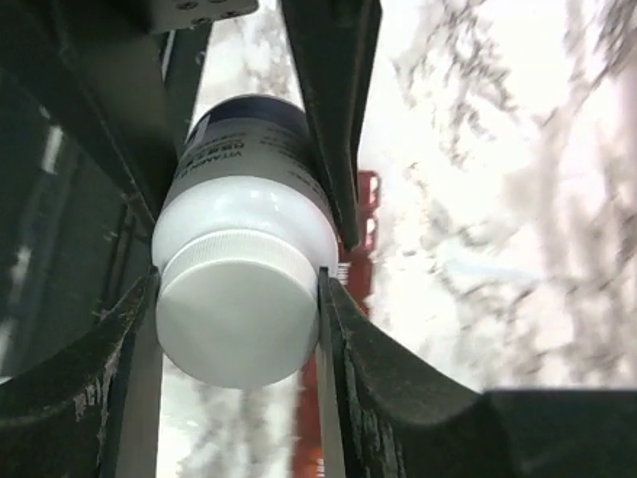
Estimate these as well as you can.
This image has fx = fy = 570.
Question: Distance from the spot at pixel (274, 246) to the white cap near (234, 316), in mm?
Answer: The distance is about 18 mm.

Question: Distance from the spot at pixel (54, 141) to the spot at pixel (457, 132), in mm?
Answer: The distance is about 296 mm.

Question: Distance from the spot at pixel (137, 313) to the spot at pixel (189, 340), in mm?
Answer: The distance is about 19 mm.

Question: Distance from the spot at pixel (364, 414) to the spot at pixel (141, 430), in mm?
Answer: The distance is about 52 mm.

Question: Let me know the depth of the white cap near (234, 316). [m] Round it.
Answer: The white cap near (234, 316) sits about 0.13 m away.

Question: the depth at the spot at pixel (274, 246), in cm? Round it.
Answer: Estimated at 13 cm.

